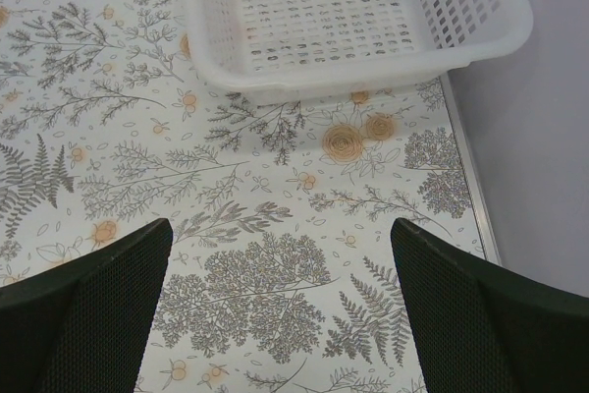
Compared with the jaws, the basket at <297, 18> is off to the right.
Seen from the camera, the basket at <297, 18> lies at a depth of 41 cm.
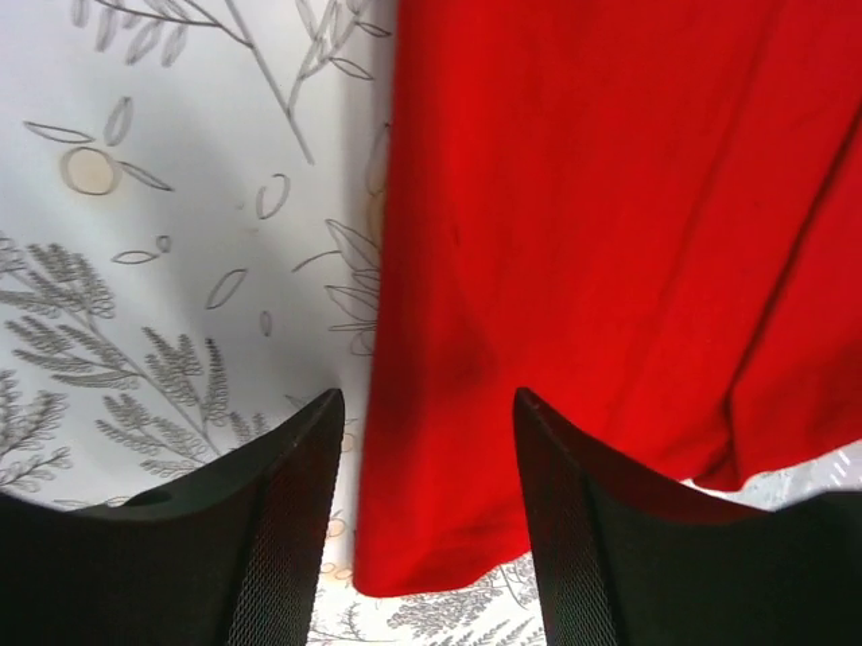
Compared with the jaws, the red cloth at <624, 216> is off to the right.
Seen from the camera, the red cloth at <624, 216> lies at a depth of 15 cm.
